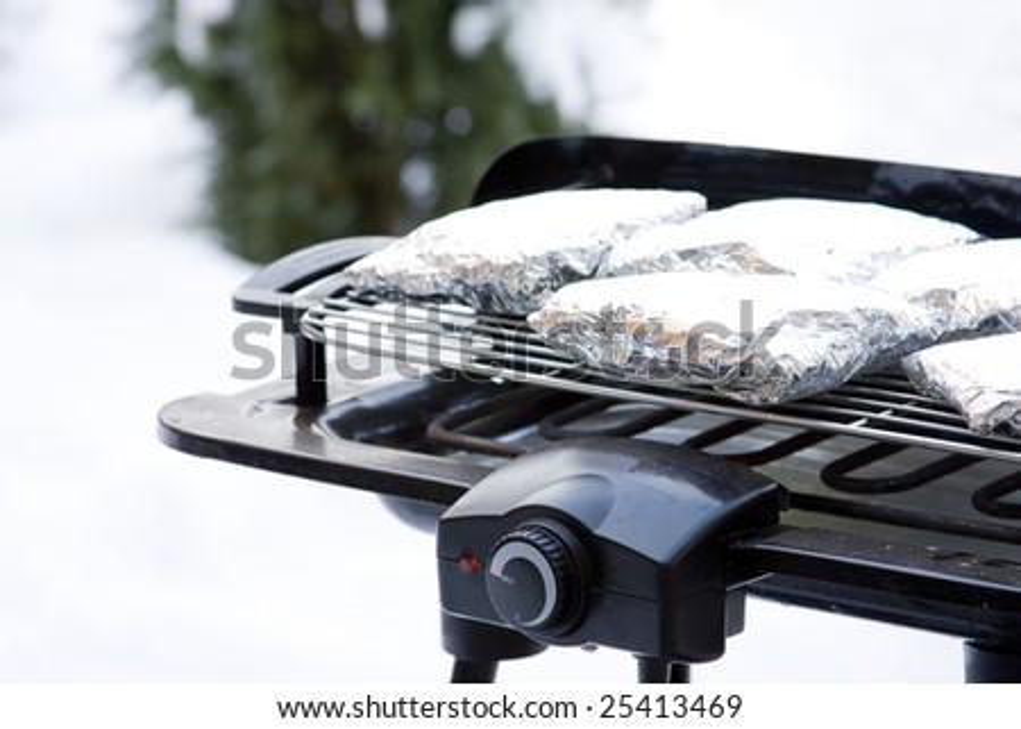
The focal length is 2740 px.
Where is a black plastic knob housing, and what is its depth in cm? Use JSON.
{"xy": [606, 548], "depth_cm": 101.0}
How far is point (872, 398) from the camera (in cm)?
112.1
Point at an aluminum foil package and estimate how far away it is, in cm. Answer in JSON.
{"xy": [729, 332], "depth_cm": 105.4}
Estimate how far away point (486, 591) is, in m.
1.048
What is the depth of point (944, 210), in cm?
128.7
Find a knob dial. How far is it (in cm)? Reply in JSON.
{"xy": [536, 577], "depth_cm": 101.6}
